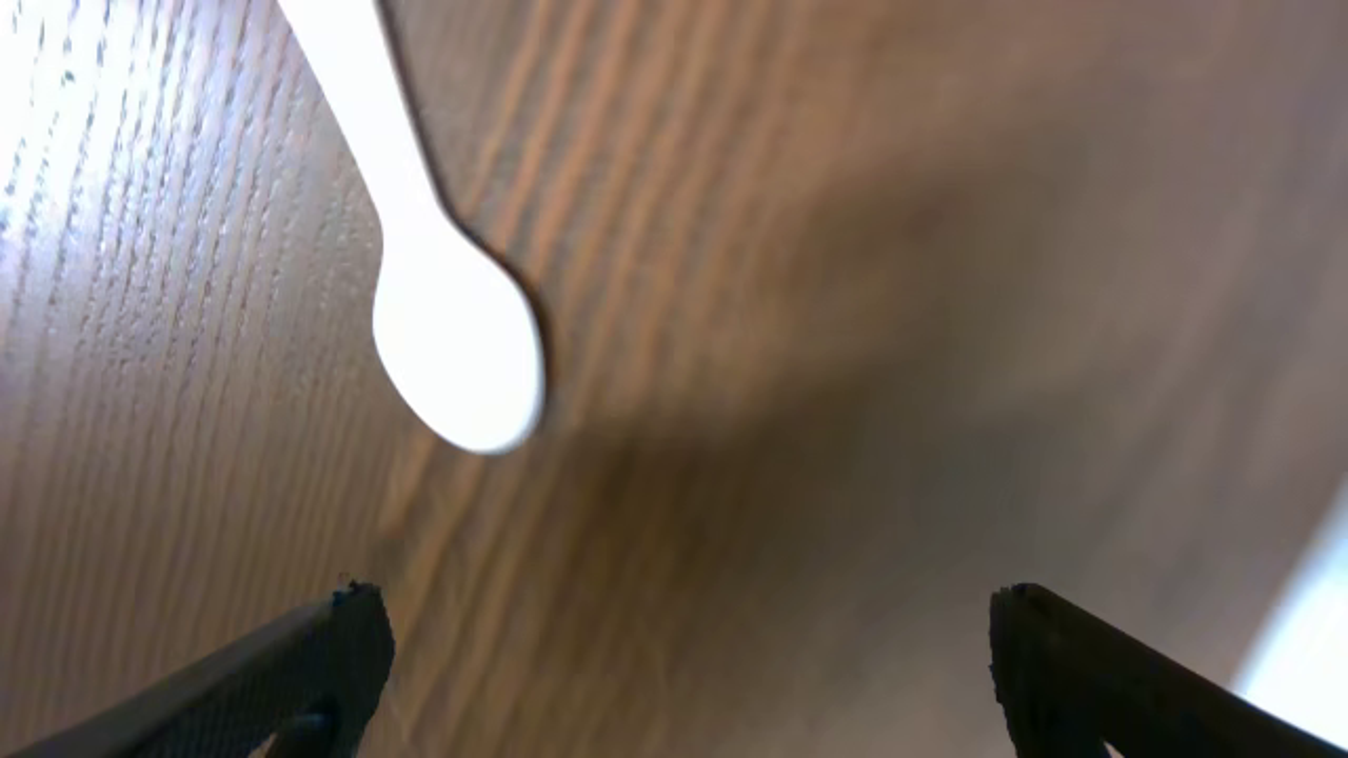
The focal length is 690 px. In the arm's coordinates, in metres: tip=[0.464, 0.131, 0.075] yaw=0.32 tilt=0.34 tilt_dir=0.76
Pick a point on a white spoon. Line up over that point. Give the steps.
White spoon: pixel (456, 329)
Where the gripper would land: (573, 413)
Error right in the image ≈ -0.027 m
Error up in the image ≈ 0.024 m
Image right, in the arm's axes = (cos(yaw), sin(yaw)) = (cos(0.32), sin(0.32)) = (0.949, 0.315)
Image up, in the arm's axes = (-sin(yaw), cos(yaw)) = (-0.315, 0.949)
Move = error right * image right + error up * image up = -0.027 * (0.949, 0.315) + 0.024 * (-0.315, 0.949) = (-0.033, 0.014) m
Goal = tip + move = (0.464, 0.131) + (-0.033, 0.014) = (0.431, 0.145) m
Distance to move = sqrt((-0.033)^2 + 0.014^2) = 0.036 m
Lined up to begin with (within 0.02 m)? 0.036 >= 0.02, so no
